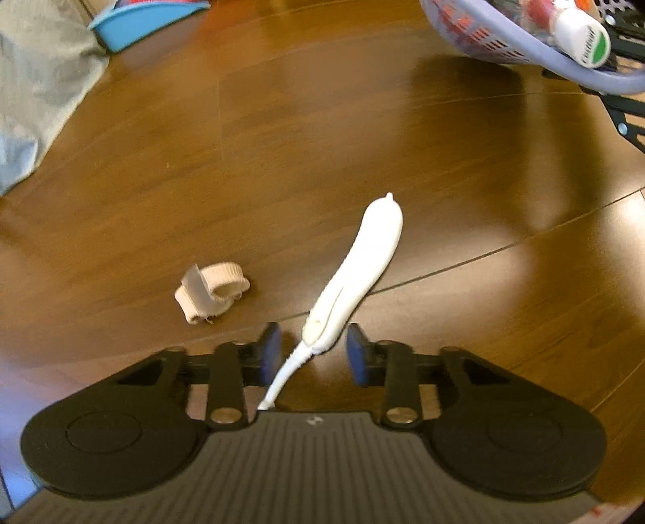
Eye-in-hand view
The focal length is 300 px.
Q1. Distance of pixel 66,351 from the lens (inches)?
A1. 7.9

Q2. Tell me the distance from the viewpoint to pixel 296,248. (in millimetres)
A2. 202

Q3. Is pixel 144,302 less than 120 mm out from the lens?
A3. No

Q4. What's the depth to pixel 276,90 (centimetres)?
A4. 26.7

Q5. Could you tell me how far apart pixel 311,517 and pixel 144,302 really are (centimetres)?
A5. 21.7

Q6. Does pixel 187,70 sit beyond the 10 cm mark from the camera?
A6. Yes

